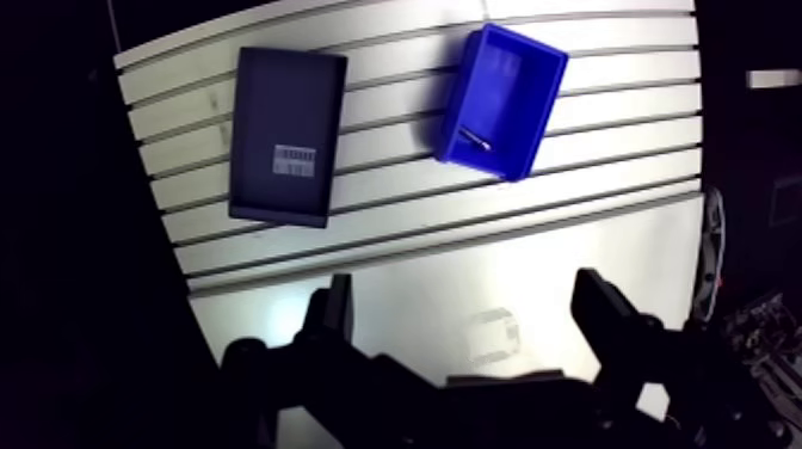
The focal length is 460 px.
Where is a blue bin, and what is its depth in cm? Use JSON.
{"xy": [505, 91], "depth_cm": 53.4}
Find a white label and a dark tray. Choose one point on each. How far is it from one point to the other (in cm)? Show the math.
White label: at (294, 158), depth ≈ 54.7 cm
Dark tray: at (290, 81), depth ≈ 51.3 cm
Gap in the image plane ≈ 8.7 cm
Depth gap = 54.7 - 51.3 = 3.4 cm
Straight-line distance = sqrt(gap in the image plane^2 + depth gap^2) = sqrt(8.7^2 + 3.4^2) = 9.3 cm
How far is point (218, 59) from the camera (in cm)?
50.1
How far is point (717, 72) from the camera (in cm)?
139.7
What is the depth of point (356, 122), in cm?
54.1
